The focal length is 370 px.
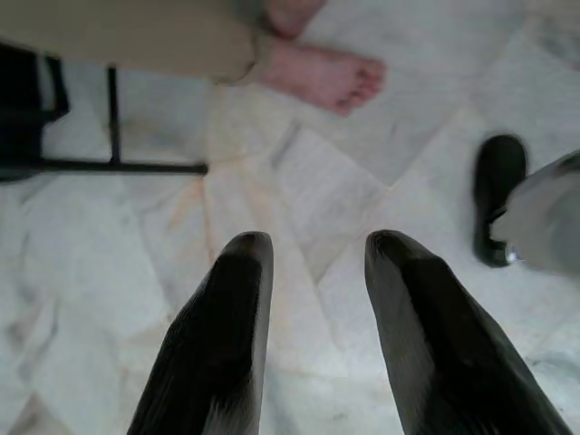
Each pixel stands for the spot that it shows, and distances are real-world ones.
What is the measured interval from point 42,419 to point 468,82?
1.249 metres

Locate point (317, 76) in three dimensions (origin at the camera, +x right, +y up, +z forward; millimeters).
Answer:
(40, 228, 583)

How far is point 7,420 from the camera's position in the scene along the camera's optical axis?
3.220 ft

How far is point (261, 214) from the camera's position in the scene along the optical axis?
0.689m

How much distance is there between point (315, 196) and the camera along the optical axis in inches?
25.66

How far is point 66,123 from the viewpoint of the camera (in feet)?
2.738

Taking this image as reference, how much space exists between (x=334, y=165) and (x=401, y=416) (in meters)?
0.576

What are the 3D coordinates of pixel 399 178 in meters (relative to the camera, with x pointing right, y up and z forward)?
(0.178, 0.064, 0.604)

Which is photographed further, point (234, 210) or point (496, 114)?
point (234, 210)

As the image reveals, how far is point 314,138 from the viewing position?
642 millimetres

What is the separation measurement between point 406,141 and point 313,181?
0.565ft

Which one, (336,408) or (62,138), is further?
(62,138)

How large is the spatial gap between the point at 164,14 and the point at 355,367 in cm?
60.9

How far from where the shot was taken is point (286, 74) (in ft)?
1.924

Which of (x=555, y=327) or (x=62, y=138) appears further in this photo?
(x=62, y=138)

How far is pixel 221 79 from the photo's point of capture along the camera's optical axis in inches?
19.97

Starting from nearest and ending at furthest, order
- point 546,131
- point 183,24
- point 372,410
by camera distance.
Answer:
point 183,24
point 546,131
point 372,410

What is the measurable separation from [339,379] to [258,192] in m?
0.378

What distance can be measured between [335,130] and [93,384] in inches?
32.81

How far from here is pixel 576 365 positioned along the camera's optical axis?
0.544 metres

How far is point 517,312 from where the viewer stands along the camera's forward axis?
0.563 m

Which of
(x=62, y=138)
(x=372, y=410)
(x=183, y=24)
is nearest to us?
(x=183, y=24)

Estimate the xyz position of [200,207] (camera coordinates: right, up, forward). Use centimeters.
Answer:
(-18.7, 1.9, 73.3)
